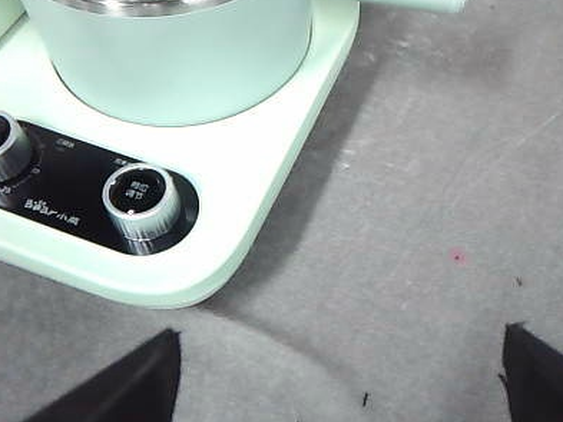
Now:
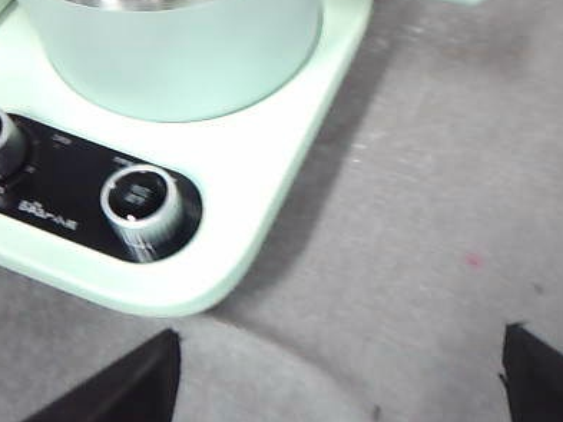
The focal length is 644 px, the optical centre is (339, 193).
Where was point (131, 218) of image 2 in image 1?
[130, 212]
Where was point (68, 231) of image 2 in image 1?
[70, 226]
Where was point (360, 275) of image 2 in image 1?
[349, 271]
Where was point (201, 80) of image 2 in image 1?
[197, 85]
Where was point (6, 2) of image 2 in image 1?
[16, 16]
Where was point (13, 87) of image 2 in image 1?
[20, 96]
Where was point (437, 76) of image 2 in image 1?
[423, 86]
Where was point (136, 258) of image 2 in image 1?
[135, 251]
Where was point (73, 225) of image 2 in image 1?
[76, 221]
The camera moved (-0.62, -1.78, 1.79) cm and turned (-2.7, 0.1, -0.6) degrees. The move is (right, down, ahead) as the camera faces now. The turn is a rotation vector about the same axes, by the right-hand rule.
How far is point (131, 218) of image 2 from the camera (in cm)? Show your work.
Same point in image 1: (130, 212)
Lens distortion: small
Corrected for the turn = (130, 212) rotated by (2.7, -0.1, 0.6) degrees = (129, 179)
Parallax in y = 179 - 218 = -39 px
Pixels from centre = 179 - 193 = -14 px
Depth = (focal length * move down - pixels from centre * move ahead) / parallax = (644 * (-1.78) - (-14) * 1.79) / (-39) = (-1146.32 - (-25.06)) / (-39) = -1121.26 / (-39) = 28.8 cm
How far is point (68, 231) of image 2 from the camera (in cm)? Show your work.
Same point in image 1: (70, 226)
Lens distortion: small
Corrected for the turn = (70, 226) rotated by (2.7, -0.1, 0.6) degrees = (69, 193)
Parallax in y = 193 - 231 = -38 px
Pixels from centre = 193 - 193 = 0 px
Depth = (focal length * move down - pixels from centre * move ahead) / parallax = (644 * (-1.78) - 0 * 1.79) / (-38) = (-1146.32 - 0) / (-38) = -1146.32 / (-38) = 30.2 cm
